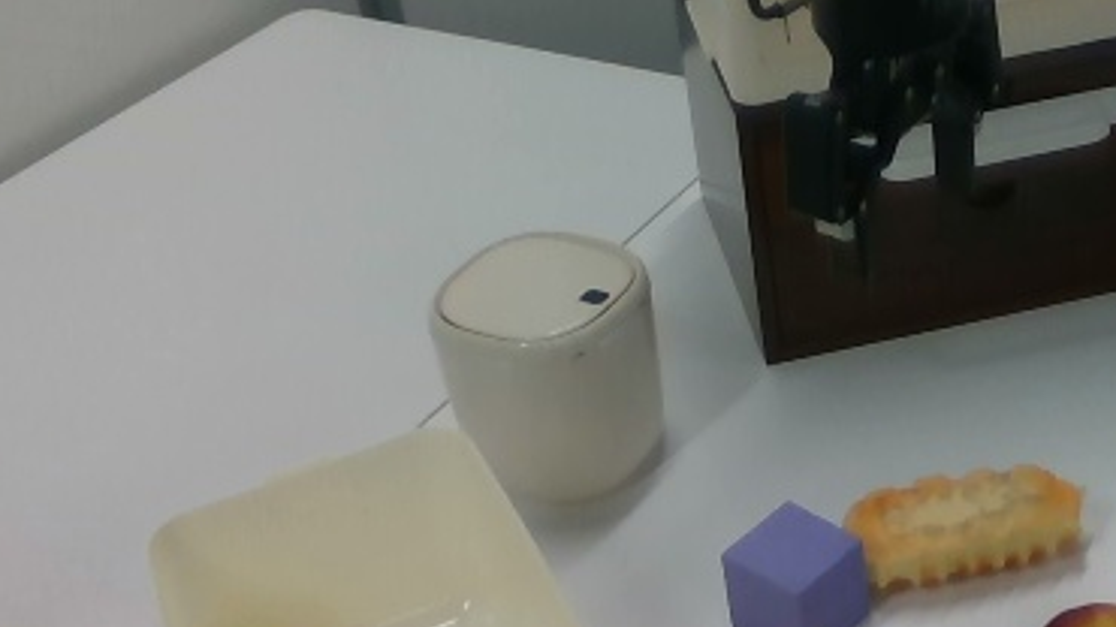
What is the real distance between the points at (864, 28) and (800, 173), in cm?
7.5
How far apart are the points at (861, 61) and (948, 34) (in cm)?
4.2
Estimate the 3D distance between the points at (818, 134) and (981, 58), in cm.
13.1
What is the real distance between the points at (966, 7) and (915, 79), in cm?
4.7
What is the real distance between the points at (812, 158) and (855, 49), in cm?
5.3
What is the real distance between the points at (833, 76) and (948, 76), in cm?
6.4
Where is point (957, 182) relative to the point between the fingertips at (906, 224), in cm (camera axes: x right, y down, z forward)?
2.8, -2.2, 2.6
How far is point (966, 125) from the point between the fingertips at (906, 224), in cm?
6.0
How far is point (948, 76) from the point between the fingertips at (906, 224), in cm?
8.5
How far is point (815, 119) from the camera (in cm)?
82.9
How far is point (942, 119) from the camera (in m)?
0.939
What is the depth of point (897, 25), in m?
0.826
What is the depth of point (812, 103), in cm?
83.0
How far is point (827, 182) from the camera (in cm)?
83.9
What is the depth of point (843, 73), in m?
0.849
